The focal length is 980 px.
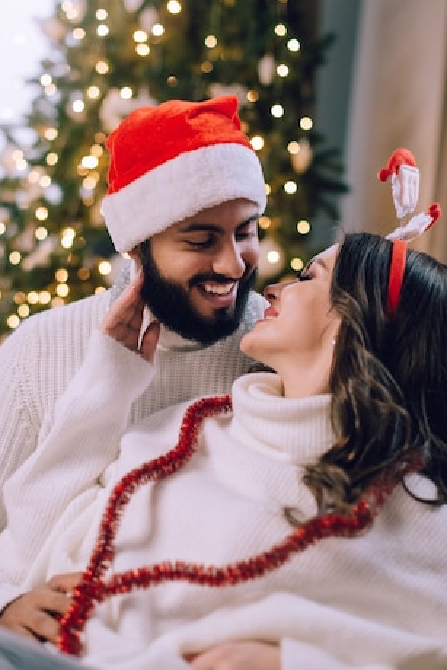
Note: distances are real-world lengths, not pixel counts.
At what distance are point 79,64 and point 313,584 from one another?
7.91ft

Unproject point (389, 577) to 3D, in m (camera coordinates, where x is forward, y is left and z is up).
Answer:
(1.22, -0.21, -0.30)

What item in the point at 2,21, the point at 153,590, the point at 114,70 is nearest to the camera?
the point at 153,590

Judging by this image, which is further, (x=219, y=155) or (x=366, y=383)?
(x=219, y=155)

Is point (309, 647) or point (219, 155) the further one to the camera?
point (219, 155)

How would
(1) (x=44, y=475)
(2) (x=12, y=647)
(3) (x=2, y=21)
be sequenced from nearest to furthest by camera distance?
1. (2) (x=12, y=647)
2. (1) (x=44, y=475)
3. (3) (x=2, y=21)

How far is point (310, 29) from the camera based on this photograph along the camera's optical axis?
143 inches

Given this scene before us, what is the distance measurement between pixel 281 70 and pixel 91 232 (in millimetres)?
793

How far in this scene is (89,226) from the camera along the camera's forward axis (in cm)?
309

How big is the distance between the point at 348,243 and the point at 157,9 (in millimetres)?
1855

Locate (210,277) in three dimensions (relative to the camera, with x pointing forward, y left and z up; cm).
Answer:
(174, 2, 10)

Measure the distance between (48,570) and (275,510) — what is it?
39 centimetres

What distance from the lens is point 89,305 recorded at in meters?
1.79

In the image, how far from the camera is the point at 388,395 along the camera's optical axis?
136 cm

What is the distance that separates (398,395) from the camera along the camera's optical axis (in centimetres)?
141

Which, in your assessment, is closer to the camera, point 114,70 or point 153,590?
point 153,590

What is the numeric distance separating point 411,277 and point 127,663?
69 cm

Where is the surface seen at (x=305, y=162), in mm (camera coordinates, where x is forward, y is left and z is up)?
(3055, -255, 540)

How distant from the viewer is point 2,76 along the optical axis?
4054 millimetres

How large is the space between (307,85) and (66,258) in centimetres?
98

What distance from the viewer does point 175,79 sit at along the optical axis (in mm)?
2994

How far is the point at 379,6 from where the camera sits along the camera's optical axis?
3.64m

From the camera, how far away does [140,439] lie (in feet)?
5.05
